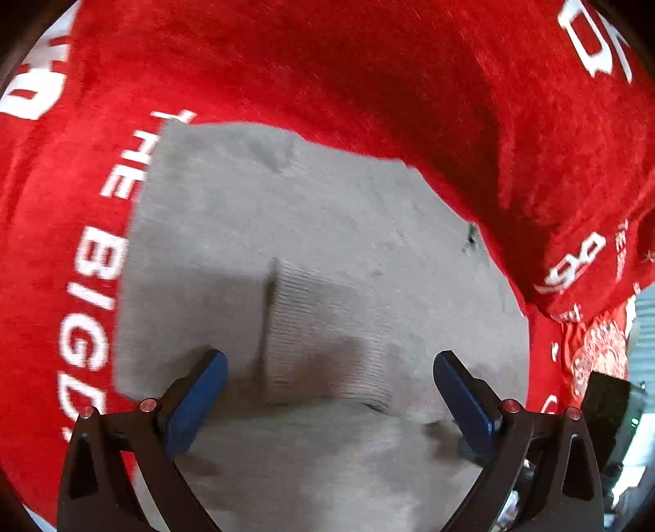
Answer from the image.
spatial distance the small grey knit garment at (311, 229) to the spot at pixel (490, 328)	24.3 cm.
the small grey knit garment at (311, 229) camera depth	15.5 cm.
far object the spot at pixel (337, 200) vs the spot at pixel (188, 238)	The spot at pixel (337, 200).
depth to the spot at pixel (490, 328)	25.3 cm.
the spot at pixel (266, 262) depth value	13.7 cm.
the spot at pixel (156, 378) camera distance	9.8 cm.
